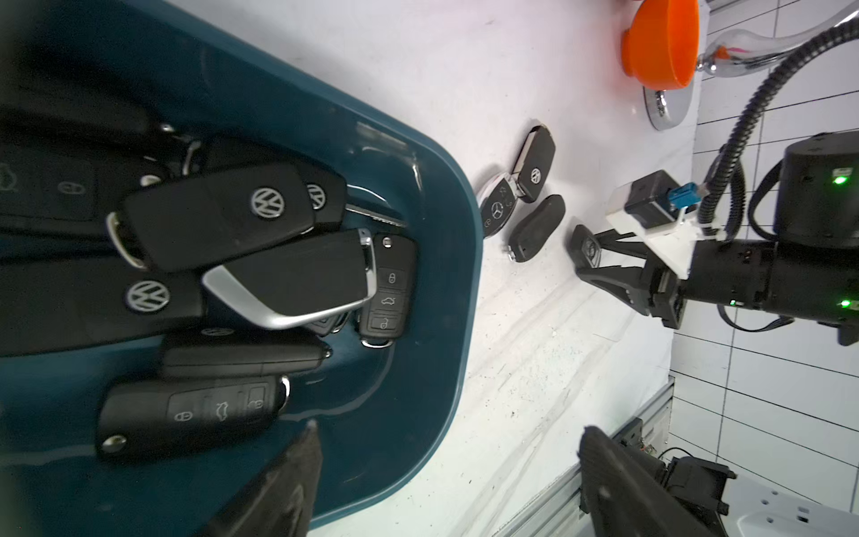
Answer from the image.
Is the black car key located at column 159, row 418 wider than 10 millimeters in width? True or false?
True
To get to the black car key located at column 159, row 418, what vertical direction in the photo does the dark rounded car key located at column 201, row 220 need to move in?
down
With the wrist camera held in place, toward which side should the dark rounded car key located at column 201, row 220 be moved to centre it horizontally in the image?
right
